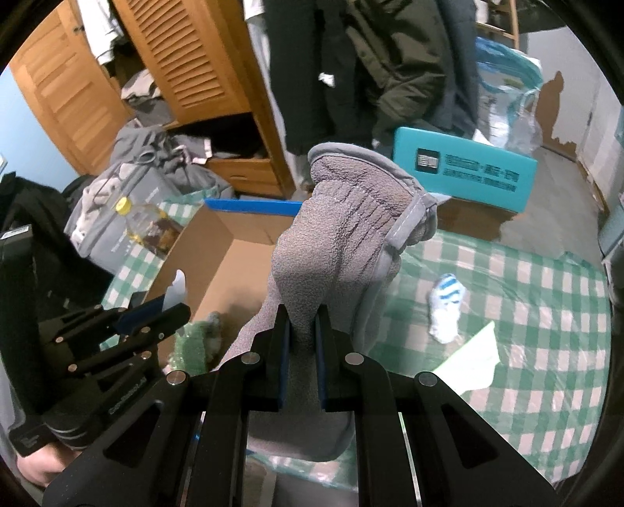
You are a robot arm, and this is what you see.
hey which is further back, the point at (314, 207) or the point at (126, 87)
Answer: the point at (126, 87)
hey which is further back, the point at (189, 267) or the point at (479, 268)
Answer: the point at (189, 267)
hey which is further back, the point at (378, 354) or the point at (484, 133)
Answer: the point at (484, 133)
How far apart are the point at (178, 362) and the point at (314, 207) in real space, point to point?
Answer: 29.5 centimeters
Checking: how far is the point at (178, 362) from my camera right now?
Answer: 27.9 centimeters
